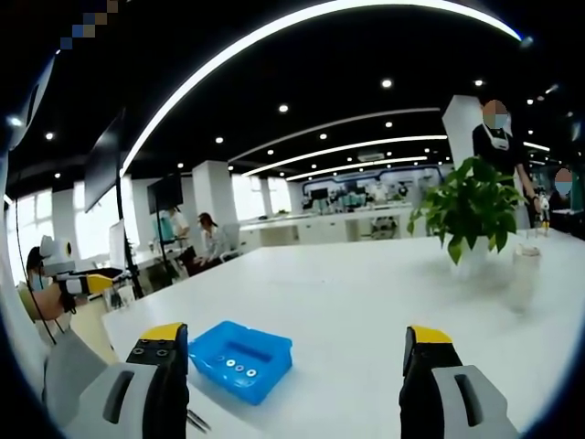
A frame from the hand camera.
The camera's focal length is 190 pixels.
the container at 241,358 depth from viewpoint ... 12 inches.
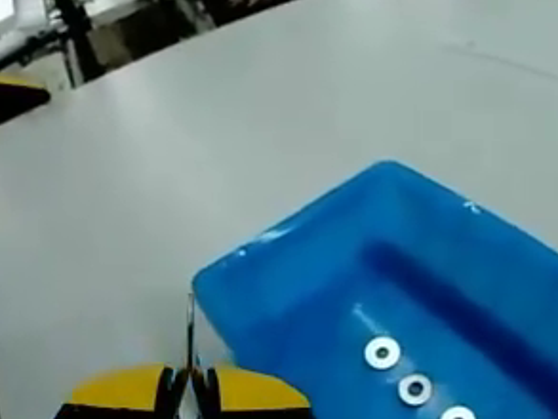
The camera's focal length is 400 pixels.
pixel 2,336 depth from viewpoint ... 8 inches.
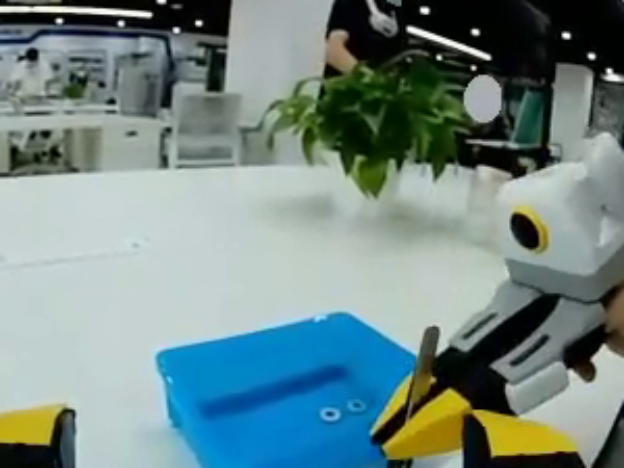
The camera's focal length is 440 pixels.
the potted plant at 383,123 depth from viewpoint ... 29 inches.
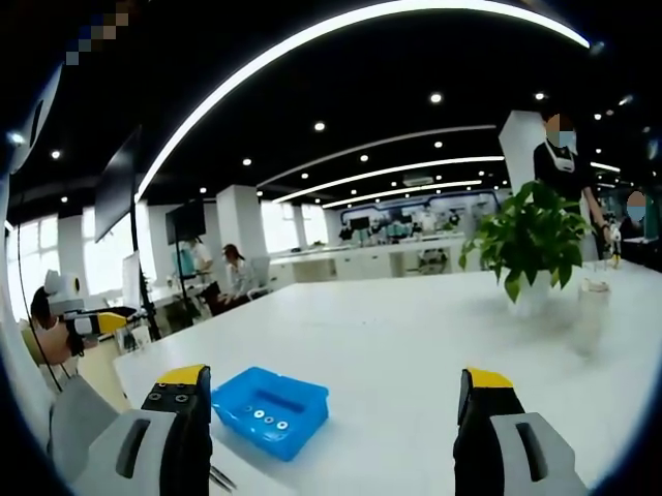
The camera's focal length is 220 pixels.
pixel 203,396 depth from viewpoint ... 3 inches.
